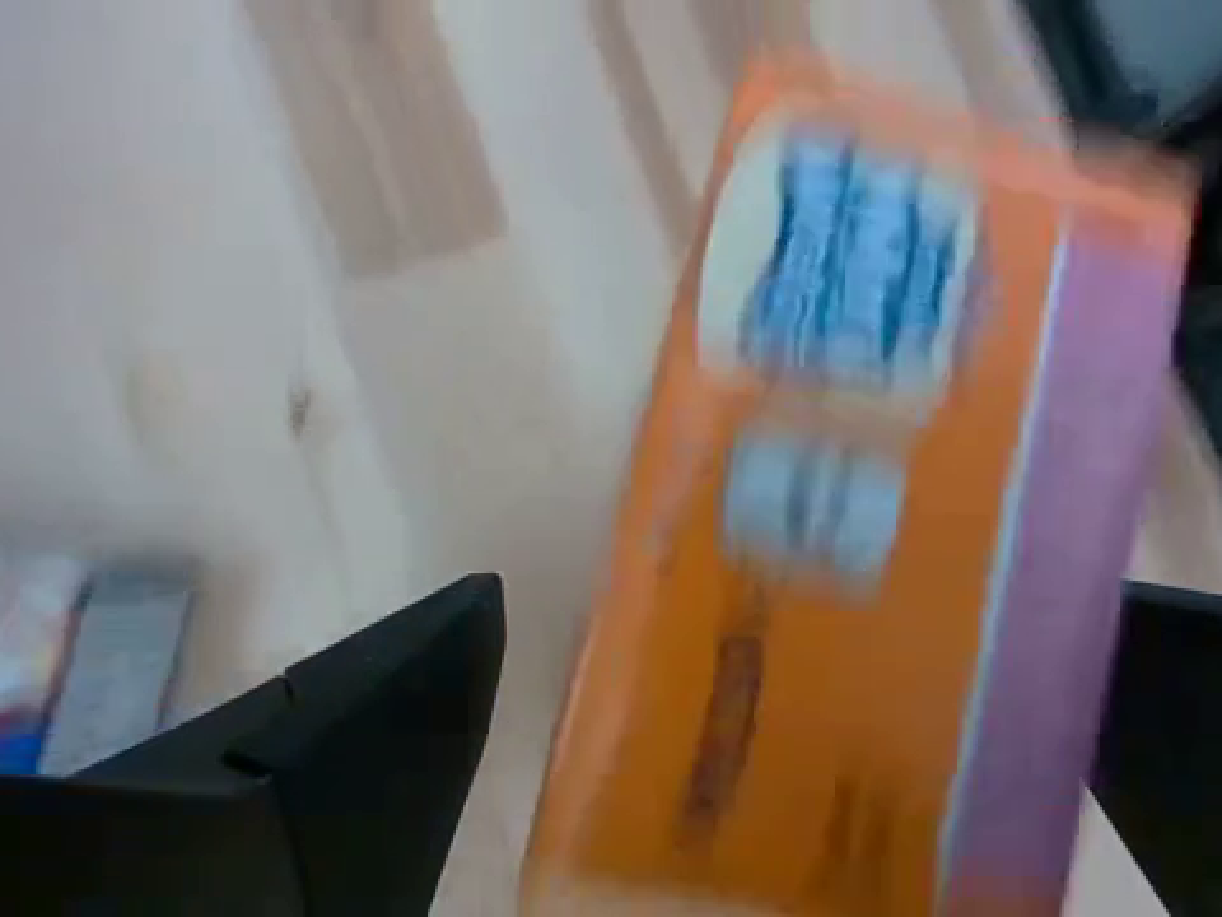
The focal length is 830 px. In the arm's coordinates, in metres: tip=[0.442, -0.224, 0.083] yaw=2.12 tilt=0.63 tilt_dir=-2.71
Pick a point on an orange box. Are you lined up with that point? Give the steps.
Orange box: at (828, 734)
Spot straight below the gripper: (756, 609)
Error right in the image ≈ -0.003 m
Error up in the image ≈ -0.014 m
Image right, in the arm's axes = (cos(yaw), sin(yaw)) = (cos(2.12), sin(2.12)) = (-0.522, 0.853)
Image up, in the arm's axes = (-sin(yaw), cos(yaw)) = (-0.853, -0.522)
Move = error right * image right + error up * image up = -0.003 * (-0.522, 0.853) + (-0.014) * (-0.853, -0.522) = (0.014, 0.005) m
New position = tip + move = (0.442, -0.224) + (0.014, 0.005) = (0.456, -0.219) m
Length of the move = sqrt(0.014^2 + 0.005^2) = 0.015 m
Lined up (within 0.02 m)? 0.015 < 0.02, so yes
